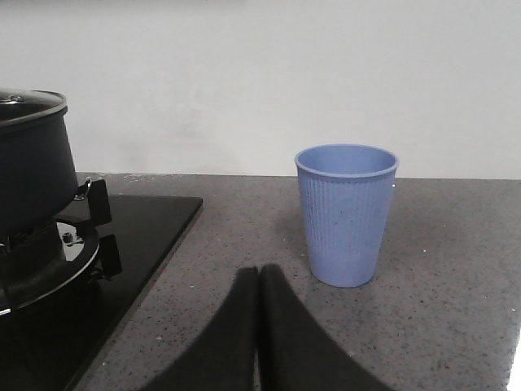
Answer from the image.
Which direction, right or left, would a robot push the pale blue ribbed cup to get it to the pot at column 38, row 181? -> Left
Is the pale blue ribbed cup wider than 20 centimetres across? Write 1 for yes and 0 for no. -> 0
